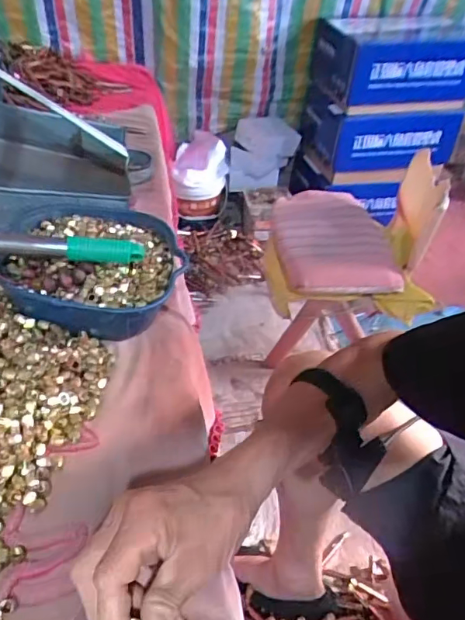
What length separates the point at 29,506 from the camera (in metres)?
0.44

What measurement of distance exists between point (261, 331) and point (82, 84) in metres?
0.81

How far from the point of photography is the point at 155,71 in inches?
63.12

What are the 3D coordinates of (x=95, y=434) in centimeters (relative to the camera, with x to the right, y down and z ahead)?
(-14.4, 13.1, 50.5)

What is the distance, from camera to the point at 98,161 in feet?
3.17

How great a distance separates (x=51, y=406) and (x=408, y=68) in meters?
1.45

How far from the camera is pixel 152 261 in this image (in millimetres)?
633

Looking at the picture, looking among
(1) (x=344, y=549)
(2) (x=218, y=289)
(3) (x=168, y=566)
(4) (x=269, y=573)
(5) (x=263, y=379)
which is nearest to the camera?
(3) (x=168, y=566)

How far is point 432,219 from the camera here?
975mm

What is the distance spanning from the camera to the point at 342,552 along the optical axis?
2.921 feet

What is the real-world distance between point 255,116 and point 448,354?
1.51m

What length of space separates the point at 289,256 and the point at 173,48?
37.75 inches

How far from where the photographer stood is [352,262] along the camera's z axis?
3.519ft

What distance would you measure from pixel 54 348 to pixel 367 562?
692 mm

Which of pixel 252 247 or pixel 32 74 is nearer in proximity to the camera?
pixel 32 74

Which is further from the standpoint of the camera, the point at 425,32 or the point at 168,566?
the point at 425,32

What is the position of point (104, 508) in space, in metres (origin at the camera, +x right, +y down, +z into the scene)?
(-0.120, 0.186, 0.446)

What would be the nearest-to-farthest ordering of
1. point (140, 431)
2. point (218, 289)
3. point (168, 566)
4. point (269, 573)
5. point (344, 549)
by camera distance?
point (168, 566) < point (140, 431) < point (269, 573) < point (344, 549) < point (218, 289)

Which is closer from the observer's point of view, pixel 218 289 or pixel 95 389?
pixel 95 389

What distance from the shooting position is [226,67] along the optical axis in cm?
167.2

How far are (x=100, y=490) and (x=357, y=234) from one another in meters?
0.90

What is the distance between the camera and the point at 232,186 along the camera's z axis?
1758 mm

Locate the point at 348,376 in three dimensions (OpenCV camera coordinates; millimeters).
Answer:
(105, 61, 450)
